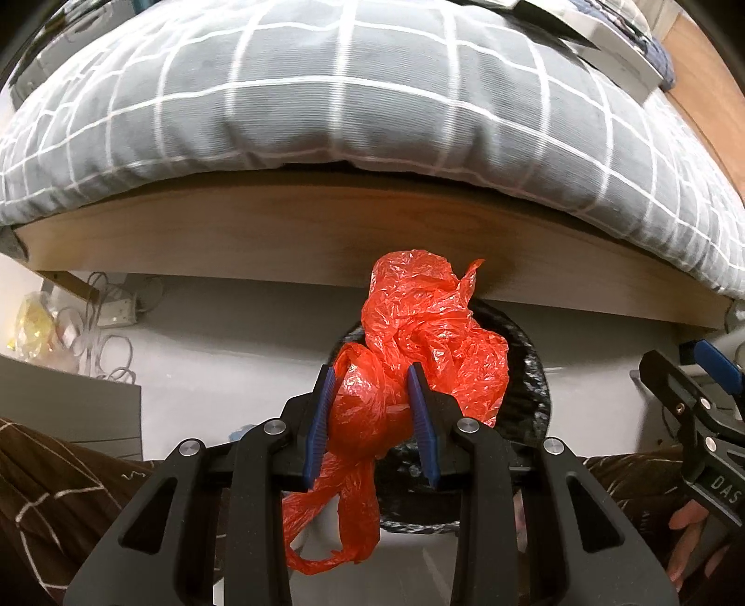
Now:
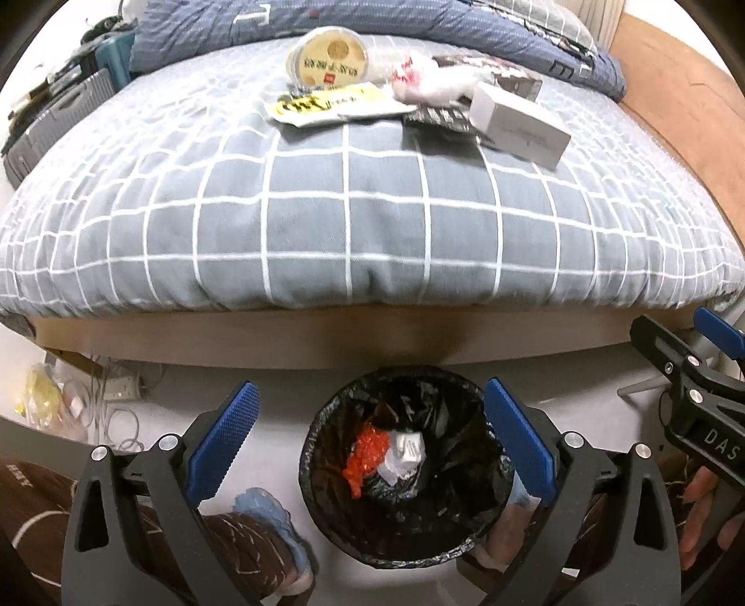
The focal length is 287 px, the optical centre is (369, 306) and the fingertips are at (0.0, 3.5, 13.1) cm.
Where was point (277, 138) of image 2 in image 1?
out of view
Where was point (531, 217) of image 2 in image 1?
[634, 134]
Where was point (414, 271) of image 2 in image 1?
[526, 143]
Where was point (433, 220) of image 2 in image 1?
[551, 95]
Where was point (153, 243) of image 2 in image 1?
[174, 81]
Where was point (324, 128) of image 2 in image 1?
out of view
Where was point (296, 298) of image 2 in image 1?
[373, 145]
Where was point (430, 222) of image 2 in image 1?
[548, 95]
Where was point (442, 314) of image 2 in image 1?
[518, 225]
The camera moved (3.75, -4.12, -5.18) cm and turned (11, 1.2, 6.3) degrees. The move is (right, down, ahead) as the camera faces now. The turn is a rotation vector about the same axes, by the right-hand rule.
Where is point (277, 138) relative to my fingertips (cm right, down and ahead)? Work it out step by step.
In image 1: out of view, so can't triangulate
Depth by eye ~ 17.4 cm
Right of the camera ~ -6.7 cm
Down from the camera ~ -12.1 cm
Offset = (right, down, depth) - fingertips = (-6.7, -12.1, 17.4) - (0.0, 3.5, 13.1) = (-6.7, -15.6, 4.3) cm
Would closing now pinch that exact spot? no
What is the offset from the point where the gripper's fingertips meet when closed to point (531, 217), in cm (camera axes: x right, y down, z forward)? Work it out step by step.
In image 1: (634, 134)
Lens distortion: too large to triangulate
Depth by eye ~ 16.5 cm
Right of the camera ~ 10.9 cm
Down from the camera ~ -6.0 cm
Offset = (right, down, depth) - fingertips = (10.9, -6.0, 16.5) - (0.0, 3.5, 13.1) = (10.9, -9.5, 3.4) cm
Would closing now pinch that exact spot? no
